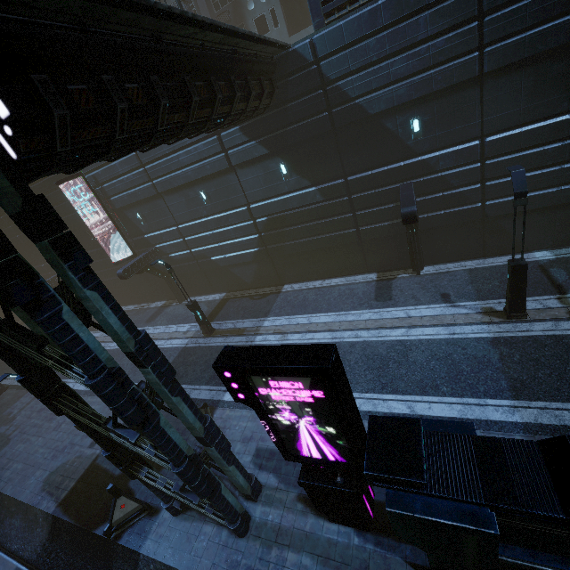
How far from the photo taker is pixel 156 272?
21656mm

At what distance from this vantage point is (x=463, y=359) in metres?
10.5

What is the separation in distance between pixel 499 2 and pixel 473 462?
569 inches

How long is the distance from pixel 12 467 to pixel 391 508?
18.4 metres

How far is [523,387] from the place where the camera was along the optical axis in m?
8.95

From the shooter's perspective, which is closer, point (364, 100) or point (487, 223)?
point (364, 100)

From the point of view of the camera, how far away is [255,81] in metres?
11.3

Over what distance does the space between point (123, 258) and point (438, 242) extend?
71.9 ft

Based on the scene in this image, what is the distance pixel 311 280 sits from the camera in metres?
19.3

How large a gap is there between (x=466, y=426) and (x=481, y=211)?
12.0 m

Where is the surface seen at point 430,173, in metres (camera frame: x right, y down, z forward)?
(6.91, -5.30, 13.52)

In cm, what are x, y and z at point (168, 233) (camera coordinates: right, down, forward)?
(-839, -369, 2056)

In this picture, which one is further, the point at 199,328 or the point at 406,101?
the point at 199,328

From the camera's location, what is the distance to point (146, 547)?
8812 mm

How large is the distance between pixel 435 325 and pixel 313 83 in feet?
39.6

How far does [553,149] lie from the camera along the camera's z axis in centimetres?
1163

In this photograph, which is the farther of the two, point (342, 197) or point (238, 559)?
point (342, 197)

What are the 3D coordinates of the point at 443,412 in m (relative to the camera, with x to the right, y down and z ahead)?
(5.10, 4.10, 9.14)

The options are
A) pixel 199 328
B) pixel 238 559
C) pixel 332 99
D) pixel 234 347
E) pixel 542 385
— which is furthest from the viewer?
pixel 199 328

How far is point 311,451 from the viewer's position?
6203mm

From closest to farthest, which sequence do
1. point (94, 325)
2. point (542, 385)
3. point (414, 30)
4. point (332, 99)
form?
point (94, 325) → point (542, 385) → point (414, 30) → point (332, 99)

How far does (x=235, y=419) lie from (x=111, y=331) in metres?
7.85

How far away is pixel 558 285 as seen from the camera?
11836 millimetres
